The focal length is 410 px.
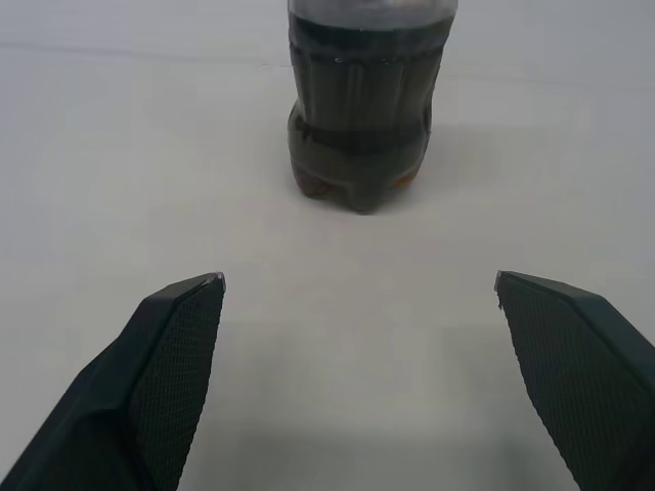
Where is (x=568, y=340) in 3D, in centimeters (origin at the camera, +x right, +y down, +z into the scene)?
(4.5, 1.7, 7.4)

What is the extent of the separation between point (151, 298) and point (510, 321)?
0.261ft

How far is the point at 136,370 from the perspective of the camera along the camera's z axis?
0.061 metres

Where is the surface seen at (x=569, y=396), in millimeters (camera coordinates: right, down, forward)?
(45, 28, 74)

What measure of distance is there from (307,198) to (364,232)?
35mm

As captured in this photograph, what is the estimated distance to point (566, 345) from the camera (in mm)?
74

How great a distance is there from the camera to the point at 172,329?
70 millimetres

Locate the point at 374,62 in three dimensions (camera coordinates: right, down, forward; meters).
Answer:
(0.017, -0.067, 0.145)

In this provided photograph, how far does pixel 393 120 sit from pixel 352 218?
4.8cm

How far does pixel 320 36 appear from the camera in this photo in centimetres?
14.4

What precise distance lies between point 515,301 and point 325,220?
0.107m

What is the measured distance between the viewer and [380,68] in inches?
5.76

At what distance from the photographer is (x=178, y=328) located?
7.3 cm

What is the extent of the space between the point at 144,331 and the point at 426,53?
0.135 metres

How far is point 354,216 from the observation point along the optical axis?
0.189 m

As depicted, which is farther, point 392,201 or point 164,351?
point 392,201

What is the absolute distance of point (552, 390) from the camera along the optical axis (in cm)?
7.9

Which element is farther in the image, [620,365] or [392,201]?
[392,201]

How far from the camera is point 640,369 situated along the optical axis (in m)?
0.061

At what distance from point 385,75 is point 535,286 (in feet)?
0.324
